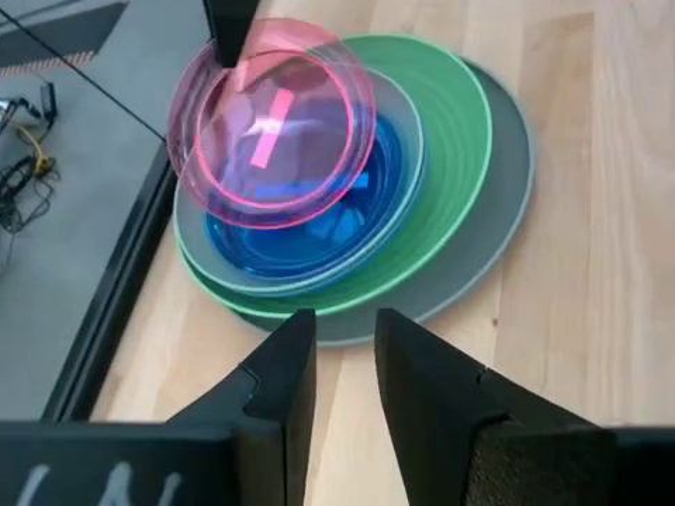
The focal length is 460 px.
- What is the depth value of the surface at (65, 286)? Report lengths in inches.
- 68.8 in
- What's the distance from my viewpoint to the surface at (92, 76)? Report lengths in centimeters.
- 244.2 cm
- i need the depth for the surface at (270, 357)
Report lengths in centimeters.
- 7.8 cm
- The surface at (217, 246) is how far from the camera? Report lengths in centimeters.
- 32.7 cm
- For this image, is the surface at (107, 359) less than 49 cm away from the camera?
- Yes
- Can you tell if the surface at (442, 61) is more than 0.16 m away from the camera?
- Yes
